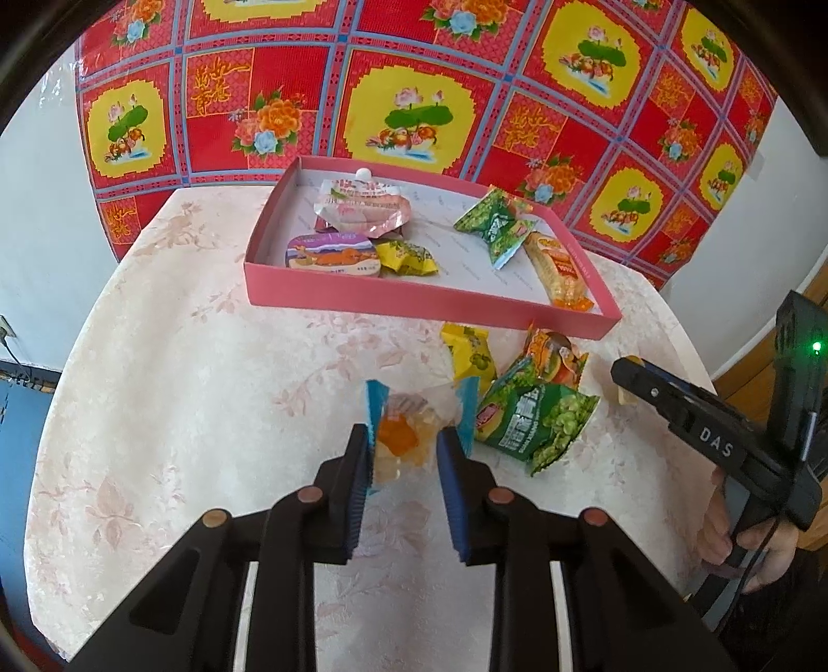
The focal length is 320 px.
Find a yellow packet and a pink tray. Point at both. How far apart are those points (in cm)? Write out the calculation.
Yellow packet: pixel (467, 344), depth ≈ 17.0 cm
Pink tray: pixel (289, 215), depth ≈ 22.8 cm
Offset across the image ≈ 16.5 cm
Depth offset = 22.8 - 17.0 = 5.8 cm
Total distance = √(offset across the image² + depth offset²) = √(16.5² + 5.8²) = 17.5 cm
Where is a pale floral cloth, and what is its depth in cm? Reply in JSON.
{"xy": [194, 400], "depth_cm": 13.2}
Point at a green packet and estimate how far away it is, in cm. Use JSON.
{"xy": [527, 418], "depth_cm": 14.1}
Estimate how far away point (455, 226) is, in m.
0.269
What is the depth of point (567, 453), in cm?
16.6
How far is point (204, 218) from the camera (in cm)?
20.9
